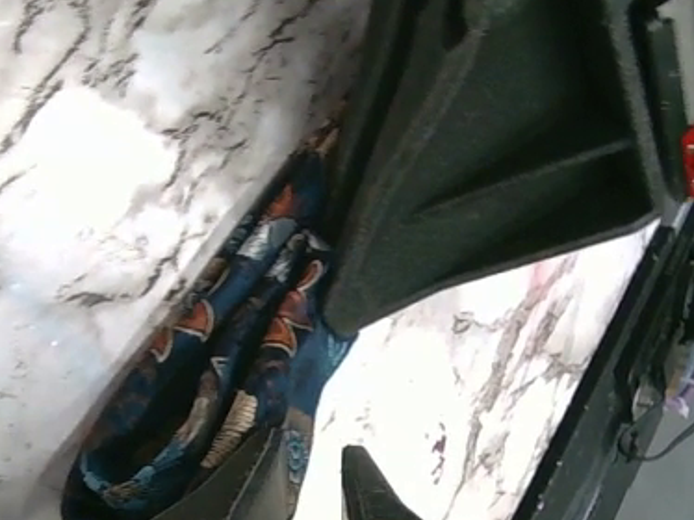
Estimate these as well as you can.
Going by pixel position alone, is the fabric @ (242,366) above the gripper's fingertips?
Yes.
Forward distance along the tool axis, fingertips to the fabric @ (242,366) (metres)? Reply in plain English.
Approx. 0.024 m.
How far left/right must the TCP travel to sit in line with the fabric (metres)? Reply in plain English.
It's 0.014 m to the left.
